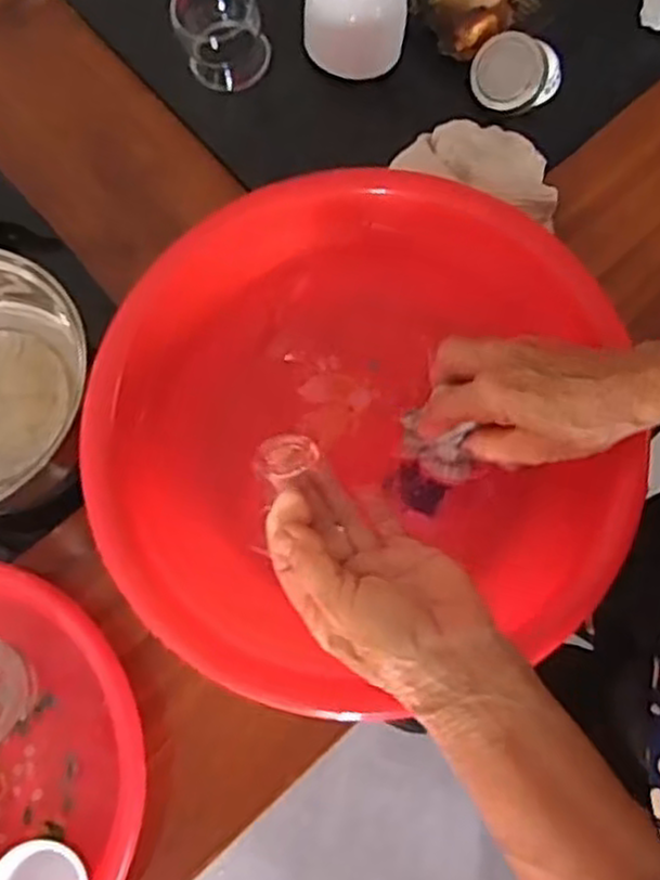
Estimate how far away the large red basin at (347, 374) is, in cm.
48.1
